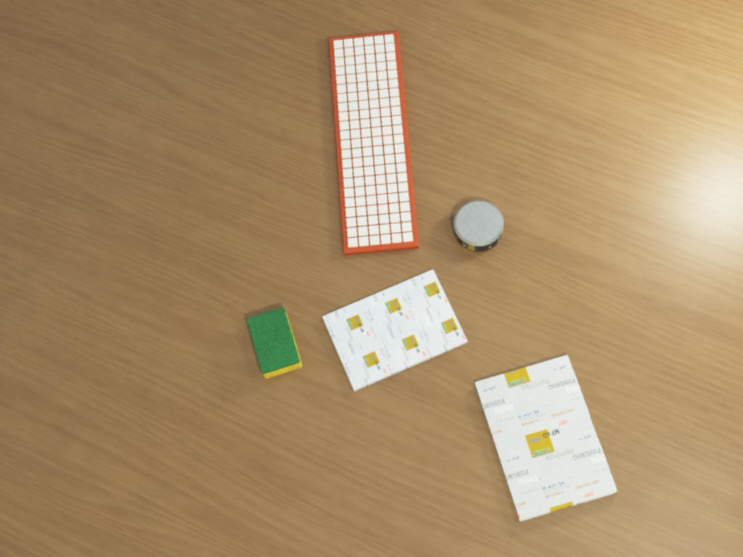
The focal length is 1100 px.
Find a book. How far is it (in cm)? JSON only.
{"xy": [394, 330], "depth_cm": 183.6}
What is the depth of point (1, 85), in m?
2.08
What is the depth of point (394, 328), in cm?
183.7
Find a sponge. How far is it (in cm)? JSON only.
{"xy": [274, 343], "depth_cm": 182.0}
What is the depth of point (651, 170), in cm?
191.1
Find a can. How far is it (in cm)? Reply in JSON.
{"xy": [478, 225], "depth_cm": 186.2}
